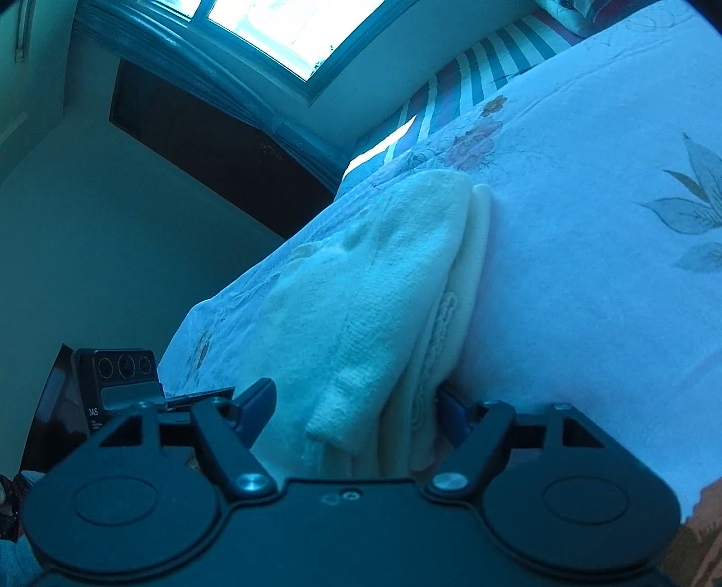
point x=155, y=163 depth (from camera): 236 cm
true distance point x=426, y=133 to point x=87, y=165: 267 cm
estimated depth of point x=87, y=165: 195 cm
depth of point x=327, y=186: 215 cm
estimated 3D distance, point x=270, y=395 to point x=503, y=202: 16 cm
point x=238, y=54 vs point x=426, y=133 nearer: point x=426, y=133
camera depth of point x=503, y=202: 18 cm
Distance (point x=327, y=186, point x=238, y=54): 111 cm
